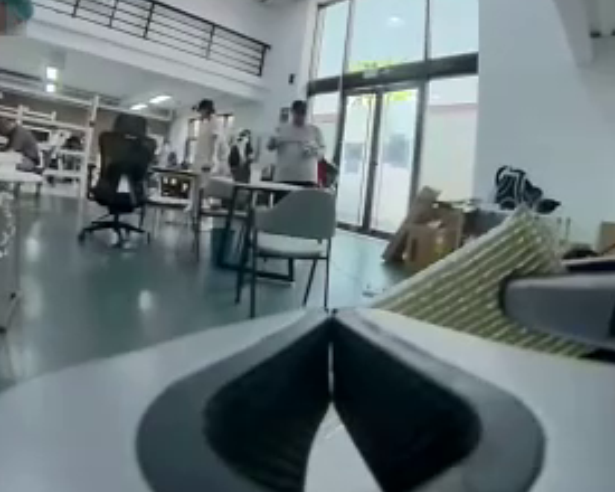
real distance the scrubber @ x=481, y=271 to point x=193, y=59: 6.33 metres
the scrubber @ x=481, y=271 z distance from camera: 0.17 metres
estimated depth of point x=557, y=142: 2.87 metres
